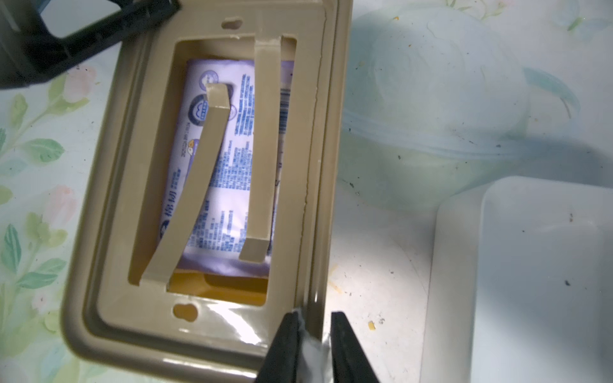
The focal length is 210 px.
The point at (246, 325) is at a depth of 10.3 cm.
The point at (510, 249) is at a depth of 17.4 cm.
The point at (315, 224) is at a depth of 10.8 cm.
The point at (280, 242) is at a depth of 10.6 cm.
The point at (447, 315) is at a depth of 14.6 cm.
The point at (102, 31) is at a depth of 12.2 cm.
